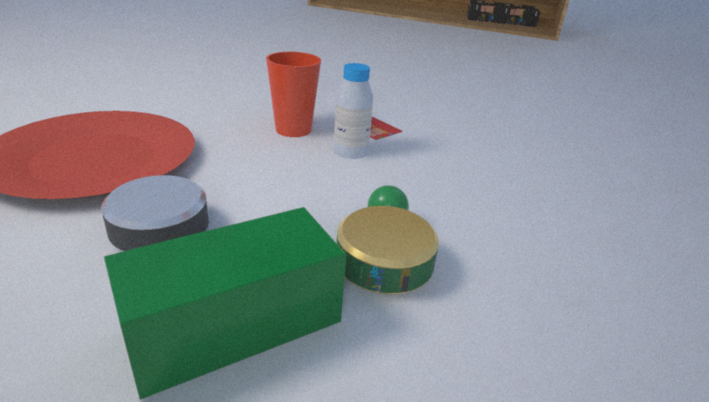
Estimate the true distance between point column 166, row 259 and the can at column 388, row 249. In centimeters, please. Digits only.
16
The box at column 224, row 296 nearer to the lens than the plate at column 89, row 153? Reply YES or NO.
YES
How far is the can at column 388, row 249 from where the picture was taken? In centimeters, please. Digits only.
37
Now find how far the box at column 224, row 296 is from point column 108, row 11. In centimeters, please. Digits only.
116
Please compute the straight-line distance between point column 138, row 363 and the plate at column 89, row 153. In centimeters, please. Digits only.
35
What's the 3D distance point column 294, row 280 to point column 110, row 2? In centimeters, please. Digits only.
128
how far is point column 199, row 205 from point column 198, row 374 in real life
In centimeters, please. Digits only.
16
